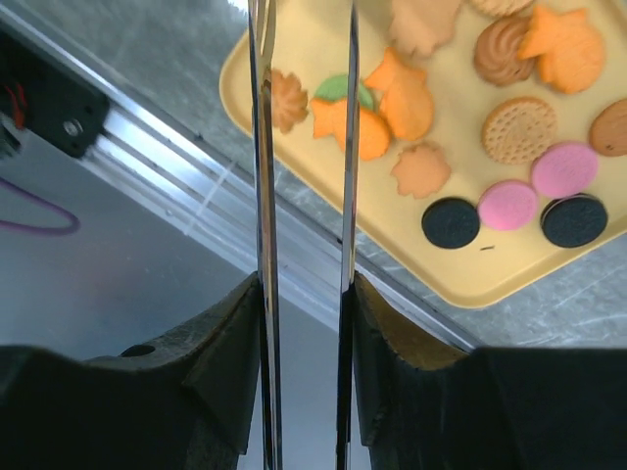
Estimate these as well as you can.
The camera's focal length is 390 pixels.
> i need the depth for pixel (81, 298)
I'd say 0.452 meters.
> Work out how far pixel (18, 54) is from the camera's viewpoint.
It's roughly 0.288 meters from the lens.
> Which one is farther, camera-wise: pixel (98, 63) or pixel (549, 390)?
I think pixel (98, 63).
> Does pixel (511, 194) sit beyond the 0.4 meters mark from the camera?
nope
